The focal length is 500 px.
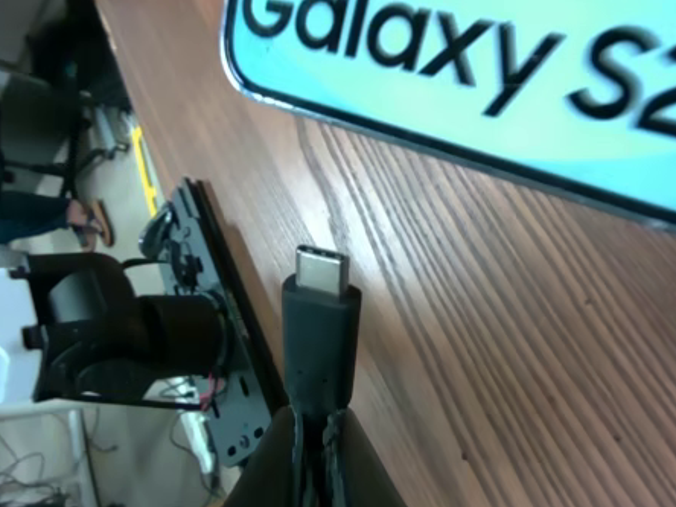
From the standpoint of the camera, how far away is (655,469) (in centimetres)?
22.6

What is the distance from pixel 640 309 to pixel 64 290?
30.7 cm

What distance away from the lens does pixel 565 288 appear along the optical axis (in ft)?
0.835

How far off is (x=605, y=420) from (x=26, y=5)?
7.526 feet

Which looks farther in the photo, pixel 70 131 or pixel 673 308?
pixel 70 131

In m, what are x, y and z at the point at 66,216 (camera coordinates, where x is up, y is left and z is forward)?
(0.163, 1.211, 2.136)

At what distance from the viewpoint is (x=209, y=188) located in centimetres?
44.9

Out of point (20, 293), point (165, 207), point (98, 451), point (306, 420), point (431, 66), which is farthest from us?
point (98, 451)

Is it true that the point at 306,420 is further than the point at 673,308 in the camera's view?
No

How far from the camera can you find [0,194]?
6.316 feet

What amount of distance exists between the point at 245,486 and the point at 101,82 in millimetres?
2148

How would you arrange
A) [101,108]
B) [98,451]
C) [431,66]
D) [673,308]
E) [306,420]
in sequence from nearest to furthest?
[431,66], [306,420], [673,308], [98,451], [101,108]

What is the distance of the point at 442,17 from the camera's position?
2.14 inches

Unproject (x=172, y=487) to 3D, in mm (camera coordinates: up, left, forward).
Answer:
(-808, 571, 1679)

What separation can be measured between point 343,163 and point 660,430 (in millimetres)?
236

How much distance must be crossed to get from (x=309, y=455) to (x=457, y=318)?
0.714ft

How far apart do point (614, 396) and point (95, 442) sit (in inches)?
89.49

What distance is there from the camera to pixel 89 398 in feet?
1.004

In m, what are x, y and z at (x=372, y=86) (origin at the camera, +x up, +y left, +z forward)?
(0.020, -0.004, 0.060)

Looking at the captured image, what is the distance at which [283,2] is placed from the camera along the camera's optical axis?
0.063m

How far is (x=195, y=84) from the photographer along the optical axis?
0.474 meters

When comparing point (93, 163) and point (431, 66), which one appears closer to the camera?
point (431, 66)

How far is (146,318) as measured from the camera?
32.9cm
